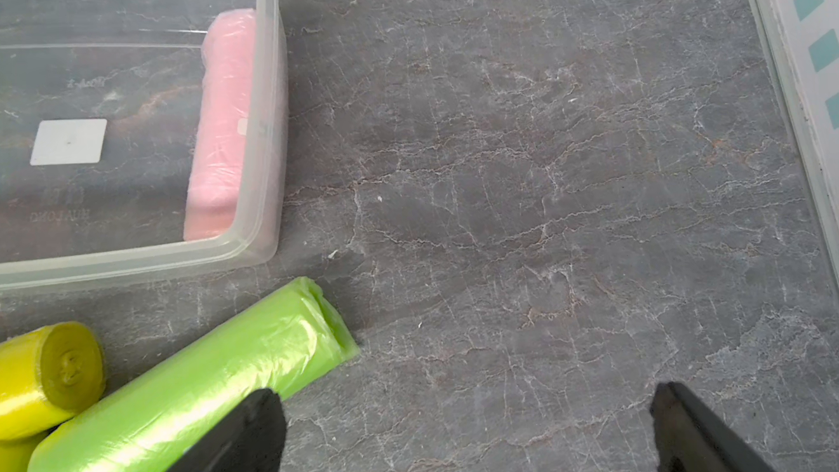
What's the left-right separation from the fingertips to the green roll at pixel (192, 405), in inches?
5.5 to the left
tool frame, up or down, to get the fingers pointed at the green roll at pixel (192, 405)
down
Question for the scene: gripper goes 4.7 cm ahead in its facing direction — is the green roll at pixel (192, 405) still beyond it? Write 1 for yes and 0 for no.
1
